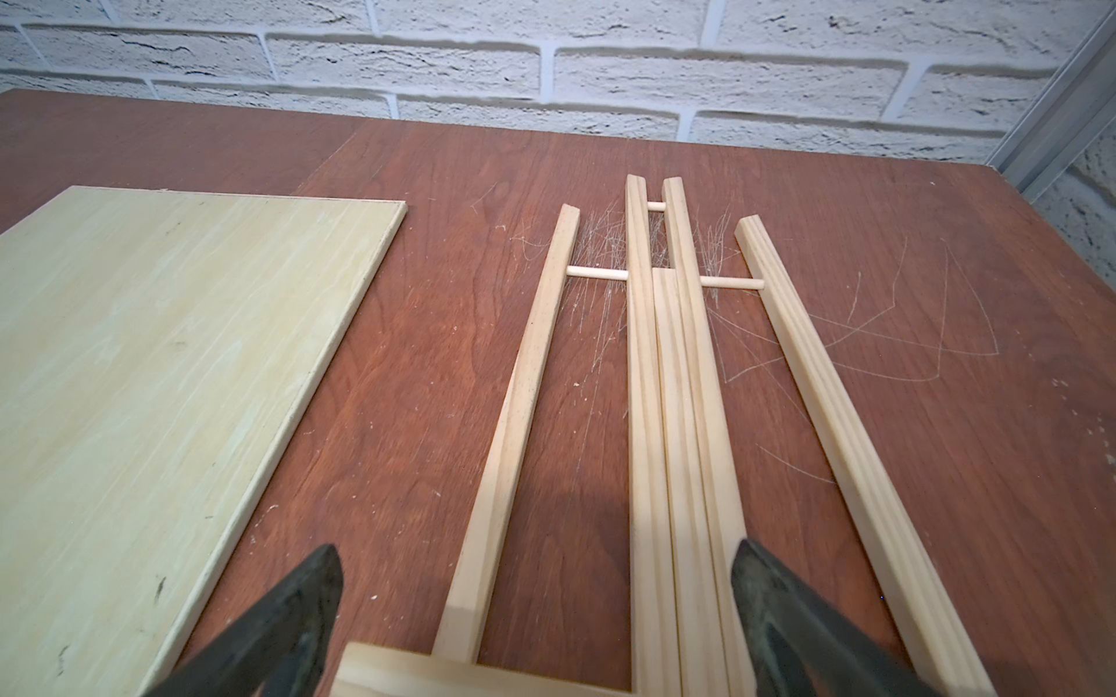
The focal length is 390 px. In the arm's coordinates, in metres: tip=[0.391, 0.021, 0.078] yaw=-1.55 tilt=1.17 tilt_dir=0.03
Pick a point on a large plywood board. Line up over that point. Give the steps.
Large plywood board: pixel (180, 303)
Spot straight below the gripper: (545, 614)
Gap right in the image ≈ -0.233 m
Gap up in the image ≈ 0.154 m
Image right, in the arm's axes = (cos(yaw), sin(yaw)) = (cos(-1.55), sin(-1.55)) = (0.021, -1.000)
Image up, in the arm's axes = (-sin(yaw), cos(yaw)) = (1.000, 0.021)
Move = gap right × image right + gap up × image up = -0.233 × (0.021, -1.000) + 0.154 × (1.000, 0.021) = (0.149, 0.236) m
New position = tip + move = (0.391, 0.021) + (0.149, 0.236) = (0.540, 0.257) m
Distance to move = √(0.149² + 0.236²) = 0.279 m
Already lined up (within 0.02 m)? 0.279 ≥ 0.02, so no
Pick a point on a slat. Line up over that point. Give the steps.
Slat: pixel (936, 637)
Spot straight below the gripper: (545, 614)
Gap right in the image ≈ 0.133 m
Gap up in the image ≈ -0.007 m
Image right, in the arm's axes = (cos(yaw), sin(yaw)) = (cos(-1.55), sin(-1.55)) = (0.021, -1.000)
Image up, in the arm's axes = (-sin(yaw), cos(yaw)) = (1.000, 0.021)
Move = gap right × image right + gap up × image up = 0.133 × (0.021, -1.000) + (-0.007) × (1.000, 0.021) = (-0.004, -0.133) m
New position = tip + move = (0.391, 0.021) + (-0.004, -0.133) = (0.387, -0.112) m
Distance to move = √((-0.004)² + (-0.133)²) = 0.133 m
Already lined up (within 0.02 m)? 0.133 ≥ 0.02, so no
